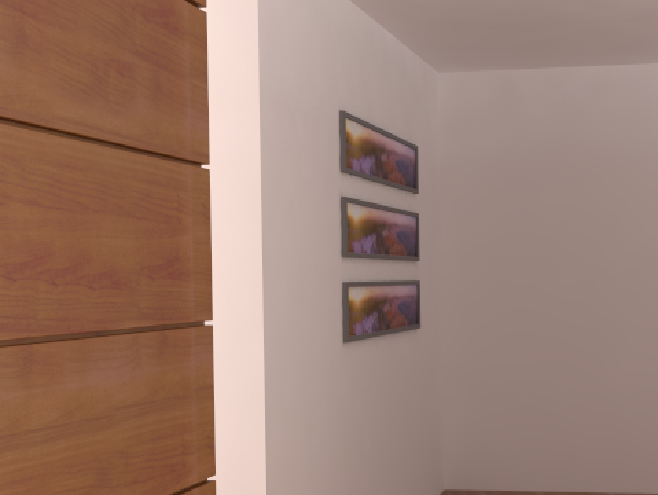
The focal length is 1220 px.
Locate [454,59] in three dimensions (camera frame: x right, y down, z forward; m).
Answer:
(0.68, -1.01, 6.60)

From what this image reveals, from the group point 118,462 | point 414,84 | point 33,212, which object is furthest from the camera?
point 414,84

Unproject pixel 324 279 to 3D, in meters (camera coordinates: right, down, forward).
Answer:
(-0.01, 0.13, 4.79)

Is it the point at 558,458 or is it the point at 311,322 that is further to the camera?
the point at 558,458

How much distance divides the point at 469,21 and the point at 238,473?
2523 mm

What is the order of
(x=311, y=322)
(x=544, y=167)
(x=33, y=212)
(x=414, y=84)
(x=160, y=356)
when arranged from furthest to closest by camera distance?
(x=544, y=167) → (x=414, y=84) → (x=311, y=322) → (x=160, y=356) → (x=33, y=212)

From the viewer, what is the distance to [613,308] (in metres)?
6.70

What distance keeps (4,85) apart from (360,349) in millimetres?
3451

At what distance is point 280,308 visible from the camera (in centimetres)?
428

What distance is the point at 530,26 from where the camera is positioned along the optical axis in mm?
5724

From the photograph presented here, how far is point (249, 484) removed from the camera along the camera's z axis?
411 centimetres

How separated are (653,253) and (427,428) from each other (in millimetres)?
1586

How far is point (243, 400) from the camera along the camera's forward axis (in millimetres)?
4122

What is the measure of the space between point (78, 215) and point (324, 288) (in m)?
2.67

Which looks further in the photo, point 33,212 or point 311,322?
point 311,322

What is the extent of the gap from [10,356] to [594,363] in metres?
5.20

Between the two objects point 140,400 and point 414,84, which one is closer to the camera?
point 140,400

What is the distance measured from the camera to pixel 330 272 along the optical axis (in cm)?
486

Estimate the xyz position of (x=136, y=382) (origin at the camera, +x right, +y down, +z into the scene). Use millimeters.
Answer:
(-359, 256, 2344)

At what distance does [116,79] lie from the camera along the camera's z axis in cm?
230

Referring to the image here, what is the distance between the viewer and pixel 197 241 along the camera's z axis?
2640mm

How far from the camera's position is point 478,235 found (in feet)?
22.7

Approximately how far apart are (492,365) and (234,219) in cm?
311
